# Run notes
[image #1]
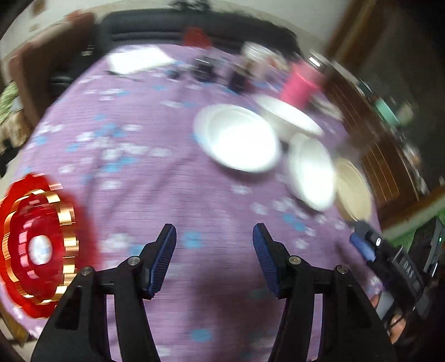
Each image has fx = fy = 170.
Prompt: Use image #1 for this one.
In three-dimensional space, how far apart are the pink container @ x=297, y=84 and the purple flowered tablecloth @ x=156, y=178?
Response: Taking depth into account, the pink container @ x=297, y=84 and the purple flowered tablecloth @ x=156, y=178 are 40.0 cm apart.

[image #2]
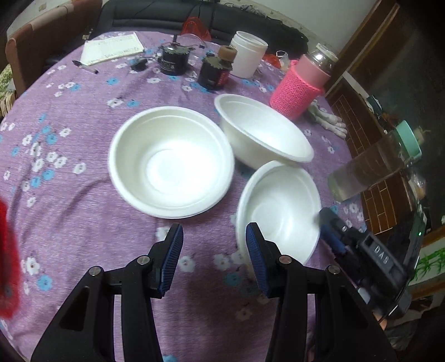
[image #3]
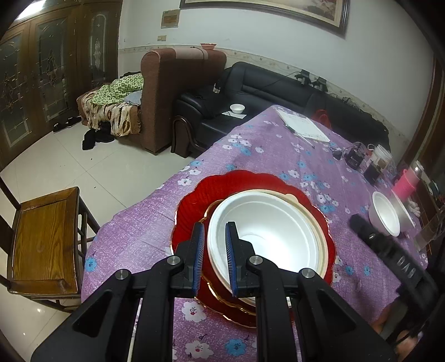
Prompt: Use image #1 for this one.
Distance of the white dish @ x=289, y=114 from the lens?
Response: The white dish @ x=289, y=114 has a depth from the camera of 33.8 cm.

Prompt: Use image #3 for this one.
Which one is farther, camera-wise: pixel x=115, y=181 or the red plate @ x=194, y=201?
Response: Of the two, pixel x=115, y=181 and the red plate @ x=194, y=201, the farther is pixel x=115, y=181.

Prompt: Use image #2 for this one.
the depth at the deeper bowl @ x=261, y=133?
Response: The deeper bowl @ x=261, y=133 lies at roughly 26.4 cm from the camera.

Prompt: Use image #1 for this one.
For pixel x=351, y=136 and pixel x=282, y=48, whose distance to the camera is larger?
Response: Comparing how far pixel x=351, y=136 and pixel x=282, y=48 are from the camera, the farther is pixel x=282, y=48.

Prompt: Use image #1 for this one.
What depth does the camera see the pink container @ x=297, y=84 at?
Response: The pink container @ x=297, y=84 lies at roughly 34.6 cm from the camera.

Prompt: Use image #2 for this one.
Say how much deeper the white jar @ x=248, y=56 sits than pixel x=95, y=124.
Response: Measured from the camera, the white jar @ x=248, y=56 sits behind pixel x=95, y=124 by 10.1 cm.

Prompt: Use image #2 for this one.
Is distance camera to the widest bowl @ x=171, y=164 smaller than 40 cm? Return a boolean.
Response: True

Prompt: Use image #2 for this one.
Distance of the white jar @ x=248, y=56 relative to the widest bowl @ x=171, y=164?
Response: The segment joining the widest bowl @ x=171, y=164 and the white jar @ x=248, y=56 has a length of 30.4 cm.

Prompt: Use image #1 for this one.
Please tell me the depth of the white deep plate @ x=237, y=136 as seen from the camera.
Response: Seen from the camera, the white deep plate @ x=237, y=136 lies at a depth of 30.6 cm.

